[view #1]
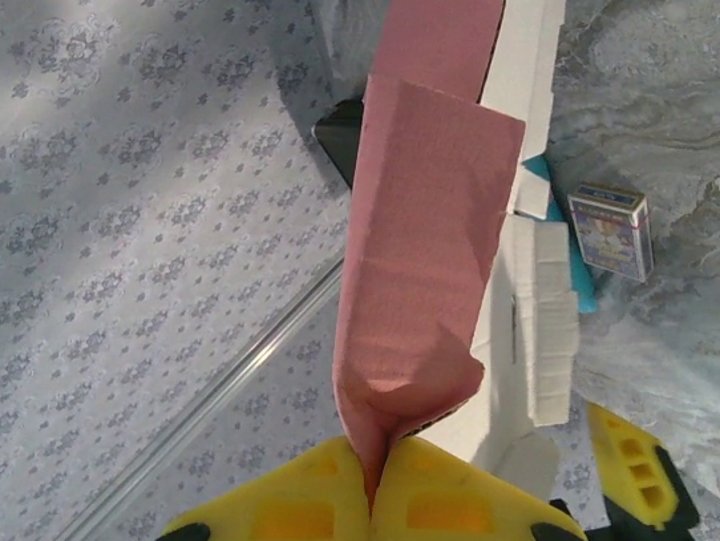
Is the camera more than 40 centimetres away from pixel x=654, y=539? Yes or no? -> no
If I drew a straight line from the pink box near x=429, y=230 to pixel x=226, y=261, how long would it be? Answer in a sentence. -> Between the pink box near x=429, y=230 and pixel x=226, y=261, the distance is 68 centimetres.
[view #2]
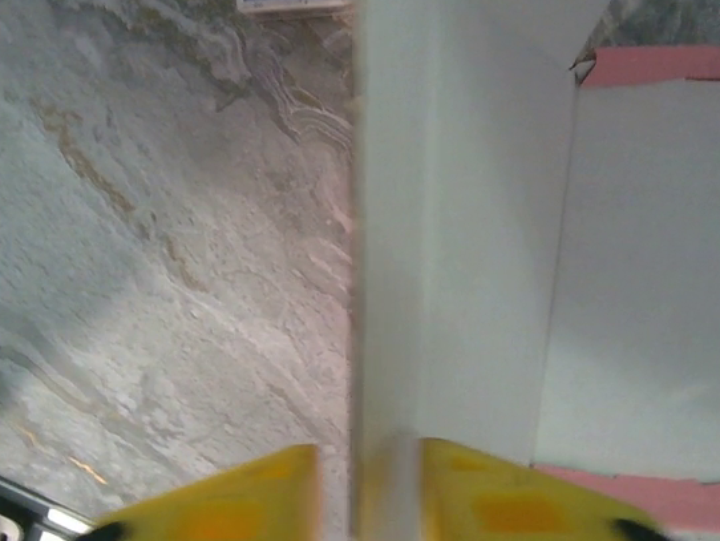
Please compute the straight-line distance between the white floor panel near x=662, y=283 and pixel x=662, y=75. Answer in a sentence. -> A straight line from the white floor panel near x=662, y=283 to pixel x=662, y=75 would be 9 centimetres long.
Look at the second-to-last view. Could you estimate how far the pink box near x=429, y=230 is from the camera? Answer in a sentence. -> In camera coordinates, the pink box near x=429, y=230 has a depth of 9 centimetres.
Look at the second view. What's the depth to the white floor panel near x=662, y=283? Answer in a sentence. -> The camera sees the white floor panel near x=662, y=283 at a depth of 24 centimetres.
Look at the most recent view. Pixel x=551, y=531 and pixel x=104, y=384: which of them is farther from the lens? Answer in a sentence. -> Measured from the camera, the farther of pixel x=551, y=531 and pixel x=104, y=384 is pixel x=104, y=384.
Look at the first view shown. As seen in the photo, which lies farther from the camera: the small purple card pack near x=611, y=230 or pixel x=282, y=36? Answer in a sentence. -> Measured from the camera, the farther of the small purple card pack near x=611, y=230 and pixel x=282, y=36 is pixel x=282, y=36.
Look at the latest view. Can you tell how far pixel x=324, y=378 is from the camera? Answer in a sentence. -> Seen from the camera, pixel x=324, y=378 lies at a depth of 27 centimetres.
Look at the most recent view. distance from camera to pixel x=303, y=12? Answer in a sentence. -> The camera sees pixel x=303, y=12 at a depth of 23 centimetres.
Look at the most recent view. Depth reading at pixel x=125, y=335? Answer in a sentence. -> The camera's distance to pixel x=125, y=335 comes out to 28 centimetres.
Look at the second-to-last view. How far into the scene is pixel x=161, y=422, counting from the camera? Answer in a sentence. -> Pixel x=161, y=422 sits 86 centimetres from the camera.
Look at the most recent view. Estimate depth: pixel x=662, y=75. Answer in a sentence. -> From the lens, pixel x=662, y=75 is about 22 centimetres away.
